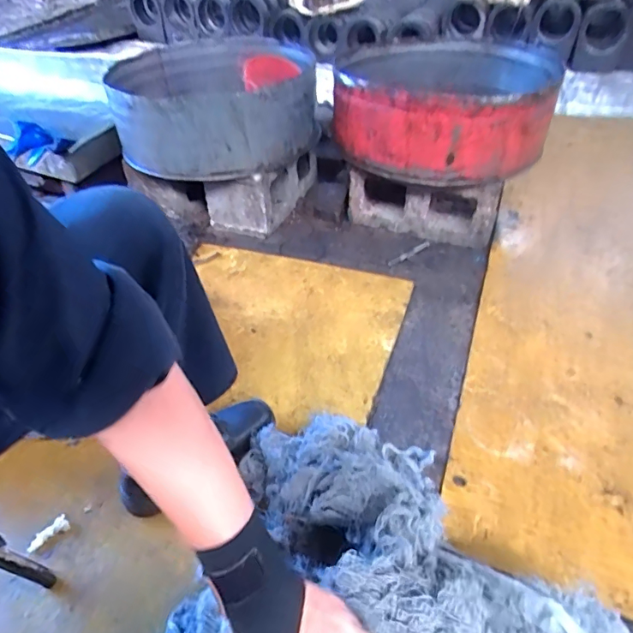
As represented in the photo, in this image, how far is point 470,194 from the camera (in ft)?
3.708

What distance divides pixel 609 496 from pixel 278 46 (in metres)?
1.477

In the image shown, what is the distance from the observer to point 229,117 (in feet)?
3.784

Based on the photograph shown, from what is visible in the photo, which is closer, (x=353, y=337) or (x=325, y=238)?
(x=353, y=337)

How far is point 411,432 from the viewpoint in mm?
839

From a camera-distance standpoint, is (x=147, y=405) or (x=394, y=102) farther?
(x=394, y=102)

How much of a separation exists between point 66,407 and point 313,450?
508 millimetres

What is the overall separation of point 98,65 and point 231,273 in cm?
140.1

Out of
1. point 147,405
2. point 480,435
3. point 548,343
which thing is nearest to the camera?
point 147,405

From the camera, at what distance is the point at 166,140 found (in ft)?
3.807

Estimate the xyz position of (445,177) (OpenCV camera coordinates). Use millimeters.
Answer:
(299, -321, 1108)

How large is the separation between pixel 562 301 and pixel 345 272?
0.489m

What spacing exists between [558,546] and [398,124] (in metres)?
0.885

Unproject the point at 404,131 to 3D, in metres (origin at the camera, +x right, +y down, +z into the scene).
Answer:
(0.200, -0.419, 1.085)

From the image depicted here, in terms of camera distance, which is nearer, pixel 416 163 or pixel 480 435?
pixel 480 435

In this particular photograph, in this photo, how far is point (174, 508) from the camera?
1.144ft

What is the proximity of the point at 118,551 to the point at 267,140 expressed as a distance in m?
0.956

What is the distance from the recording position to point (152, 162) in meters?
1.209

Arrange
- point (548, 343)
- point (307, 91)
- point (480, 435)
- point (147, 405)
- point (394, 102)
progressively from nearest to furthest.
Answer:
point (147, 405), point (480, 435), point (548, 343), point (394, 102), point (307, 91)

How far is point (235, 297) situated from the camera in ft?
3.741

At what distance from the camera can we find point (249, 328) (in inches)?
41.66

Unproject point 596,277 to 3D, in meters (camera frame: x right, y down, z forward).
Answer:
(0.637, -0.090, 1.089)

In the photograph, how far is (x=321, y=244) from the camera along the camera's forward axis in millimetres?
1325
